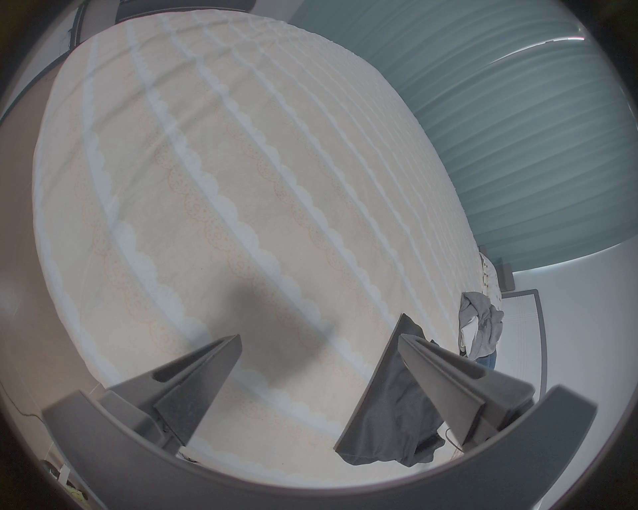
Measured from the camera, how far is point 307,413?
0.417 feet

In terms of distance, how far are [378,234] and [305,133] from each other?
0.173 metres

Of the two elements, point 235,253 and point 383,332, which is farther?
point 383,332

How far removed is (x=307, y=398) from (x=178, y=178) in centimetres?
22.3

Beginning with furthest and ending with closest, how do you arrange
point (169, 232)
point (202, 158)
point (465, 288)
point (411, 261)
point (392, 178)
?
point (465, 288)
point (392, 178)
point (411, 261)
point (202, 158)
point (169, 232)

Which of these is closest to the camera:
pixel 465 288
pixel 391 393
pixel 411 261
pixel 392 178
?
pixel 391 393

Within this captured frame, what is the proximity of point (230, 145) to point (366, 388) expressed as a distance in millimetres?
307

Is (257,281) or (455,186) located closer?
(257,281)

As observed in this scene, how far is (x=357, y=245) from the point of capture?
0.209m

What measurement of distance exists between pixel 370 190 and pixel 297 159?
126mm

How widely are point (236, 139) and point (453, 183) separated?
1598 millimetres

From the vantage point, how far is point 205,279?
11.2cm

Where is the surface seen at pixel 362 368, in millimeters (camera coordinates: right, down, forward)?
(52, 133, 176)

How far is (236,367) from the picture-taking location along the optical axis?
109 mm

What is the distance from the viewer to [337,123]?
0.816ft

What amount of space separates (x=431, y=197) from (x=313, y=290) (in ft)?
1.653

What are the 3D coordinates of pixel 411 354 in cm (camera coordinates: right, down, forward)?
(5.0, 5.4, 7.8)

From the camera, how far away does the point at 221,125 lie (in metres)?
0.137

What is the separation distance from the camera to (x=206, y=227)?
0.118m

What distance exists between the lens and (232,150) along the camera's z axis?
5.52 inches

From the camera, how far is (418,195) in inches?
14.88

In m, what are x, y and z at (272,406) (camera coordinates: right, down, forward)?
(-0.038, 0.128, 0.113)

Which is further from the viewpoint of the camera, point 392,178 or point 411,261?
point 392,178
